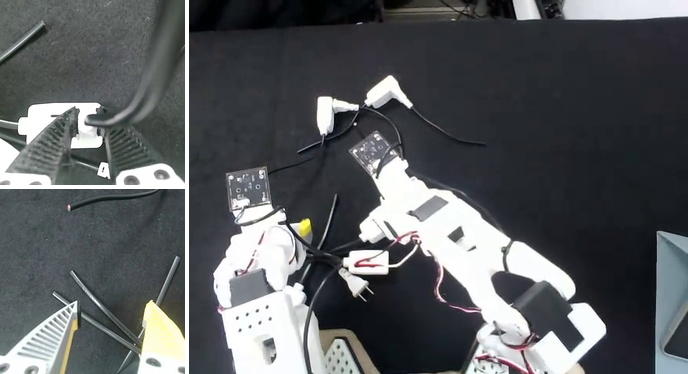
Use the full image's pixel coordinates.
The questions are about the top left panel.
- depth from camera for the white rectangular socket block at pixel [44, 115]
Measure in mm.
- About 134mm.
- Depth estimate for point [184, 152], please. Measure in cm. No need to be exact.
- About 14cm.
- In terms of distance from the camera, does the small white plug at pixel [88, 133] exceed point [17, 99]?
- No.
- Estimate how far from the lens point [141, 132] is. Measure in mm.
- About 144mm.
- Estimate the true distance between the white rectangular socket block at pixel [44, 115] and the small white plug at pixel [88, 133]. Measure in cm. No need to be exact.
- About 3cm.
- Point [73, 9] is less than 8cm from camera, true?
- No.
